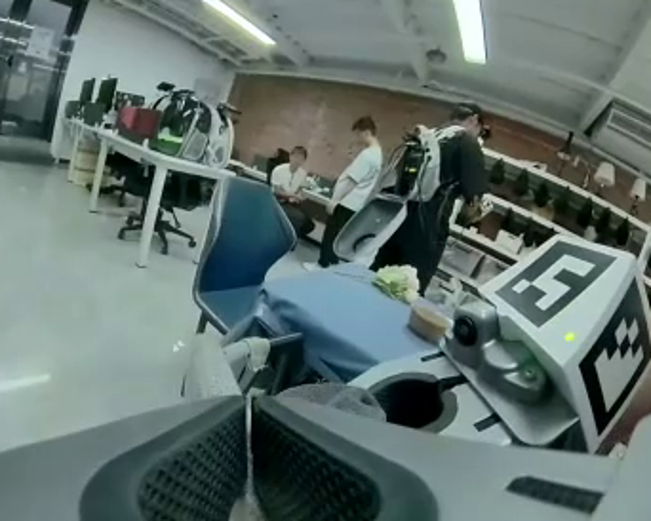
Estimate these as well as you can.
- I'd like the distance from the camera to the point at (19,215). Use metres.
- About 1.43 meters.
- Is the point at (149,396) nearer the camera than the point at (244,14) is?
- Yes.
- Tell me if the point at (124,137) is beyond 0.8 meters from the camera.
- Yes.
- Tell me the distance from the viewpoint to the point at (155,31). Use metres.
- About 3.35 meters.
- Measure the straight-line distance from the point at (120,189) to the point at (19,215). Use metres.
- About 1.41 meters.
